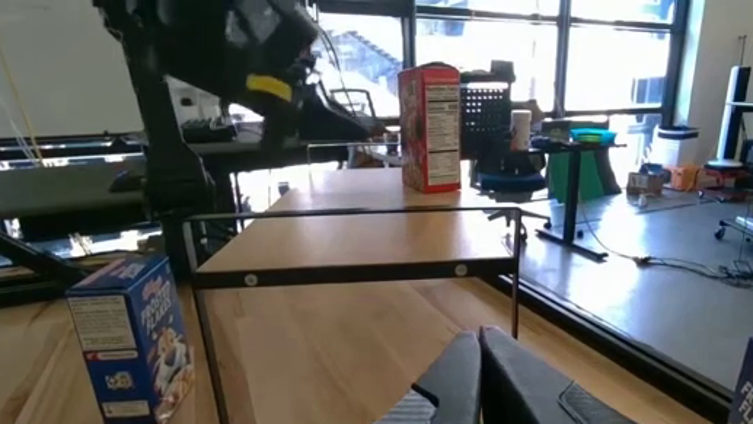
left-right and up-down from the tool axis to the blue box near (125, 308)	0.232 meters left, then 0.091 meters down.
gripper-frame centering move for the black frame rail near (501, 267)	0.029 meters right, then 0.050 meters down.
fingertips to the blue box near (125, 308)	0.322 meters.
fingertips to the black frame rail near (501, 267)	0.189 meters.
